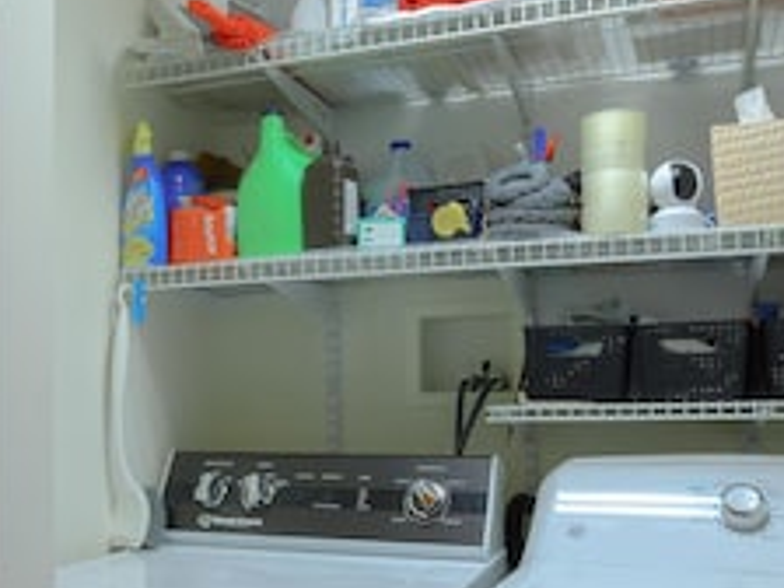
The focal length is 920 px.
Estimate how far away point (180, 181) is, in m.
2.014
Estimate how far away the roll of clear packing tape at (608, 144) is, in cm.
170.4
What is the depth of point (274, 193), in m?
1.943
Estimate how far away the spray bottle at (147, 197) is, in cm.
196.4
